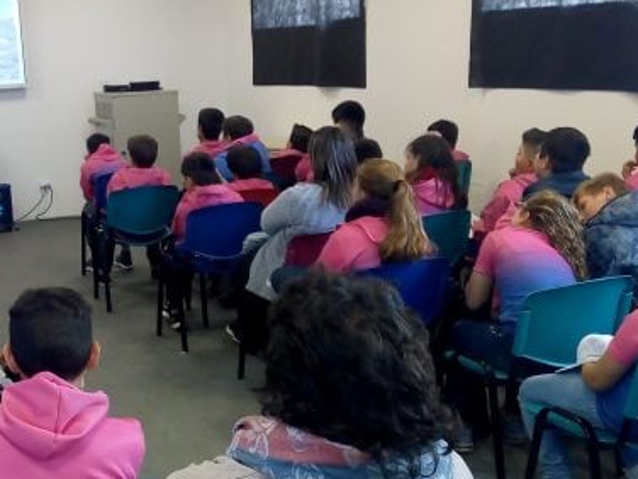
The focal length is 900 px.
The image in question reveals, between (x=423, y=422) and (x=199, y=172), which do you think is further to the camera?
(x=199, y=172)

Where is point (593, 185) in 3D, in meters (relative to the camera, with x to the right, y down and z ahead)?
(1.13, -0.22, 3.97)

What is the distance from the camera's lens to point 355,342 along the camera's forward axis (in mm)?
1216

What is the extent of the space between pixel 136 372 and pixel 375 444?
3.58 m

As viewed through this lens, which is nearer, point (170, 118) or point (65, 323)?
point (65, 323)

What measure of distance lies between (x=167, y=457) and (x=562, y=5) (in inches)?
142

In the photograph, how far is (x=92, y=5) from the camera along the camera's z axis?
8.75 meters

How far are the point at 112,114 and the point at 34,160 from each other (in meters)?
1.04

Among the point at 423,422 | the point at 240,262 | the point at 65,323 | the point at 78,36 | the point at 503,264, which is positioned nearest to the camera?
the point at 423,422

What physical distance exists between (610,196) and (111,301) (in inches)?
127

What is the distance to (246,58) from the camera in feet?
30.1

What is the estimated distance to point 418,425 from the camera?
1198 millimetres

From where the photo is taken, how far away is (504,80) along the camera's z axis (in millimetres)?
6032

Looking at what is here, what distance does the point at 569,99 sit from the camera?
5.62 m

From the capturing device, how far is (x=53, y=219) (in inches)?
347

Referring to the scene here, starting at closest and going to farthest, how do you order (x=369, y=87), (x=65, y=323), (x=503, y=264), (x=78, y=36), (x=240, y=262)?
(x=65, y=323), (x=503, y=264), (x=240, y=262), (x=369, y=87), (x=78, y=36)

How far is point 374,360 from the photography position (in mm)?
1211

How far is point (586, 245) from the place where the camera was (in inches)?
143

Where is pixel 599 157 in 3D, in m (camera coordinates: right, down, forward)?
(1.59, -0.47, 5.47)

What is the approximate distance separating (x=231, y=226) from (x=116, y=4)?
4942 millimetres

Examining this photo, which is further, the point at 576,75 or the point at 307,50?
the point at 307,50

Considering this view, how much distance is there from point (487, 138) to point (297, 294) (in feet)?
16.9

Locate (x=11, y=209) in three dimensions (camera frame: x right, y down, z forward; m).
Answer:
(-2.95, -0.29, 8.29)
